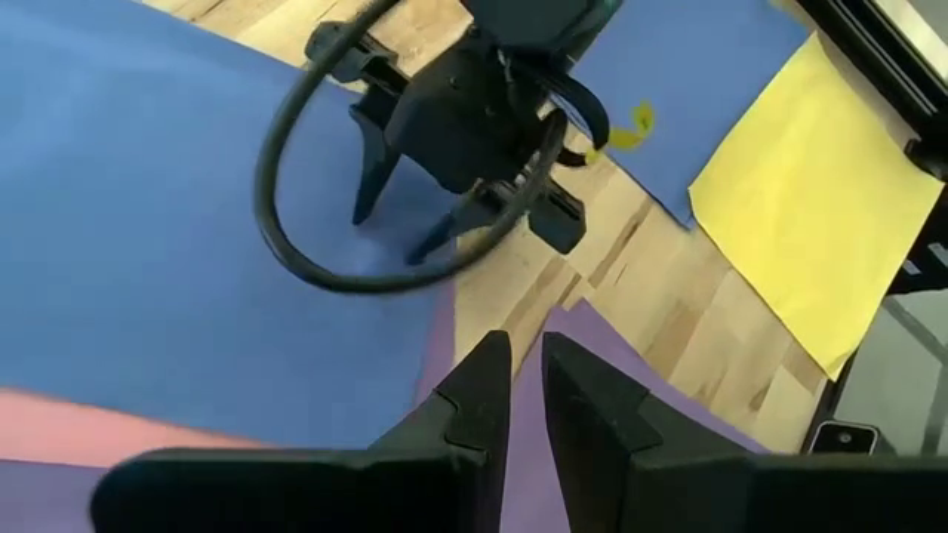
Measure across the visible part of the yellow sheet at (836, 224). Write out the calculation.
Physical span ≈ 23.1 cm
Edges: (744, 115), (888, 284)
Apparent span = sqrt((888 - 744)^2 + (284 - 115)^2) = 222 px
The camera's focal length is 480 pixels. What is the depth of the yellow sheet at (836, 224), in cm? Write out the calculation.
Distance from the camera = focal length * physical span / apparent span = 480 * 23.1 / 222 = 49.9 cm
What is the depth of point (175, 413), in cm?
26.2
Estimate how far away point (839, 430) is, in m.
0.388
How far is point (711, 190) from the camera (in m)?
0.430
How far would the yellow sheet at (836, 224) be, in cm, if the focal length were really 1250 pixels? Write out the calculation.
Distance from the camera = focal length * physical span / apparent span = 1250 * 23.1 / 222 = 130.1 cm
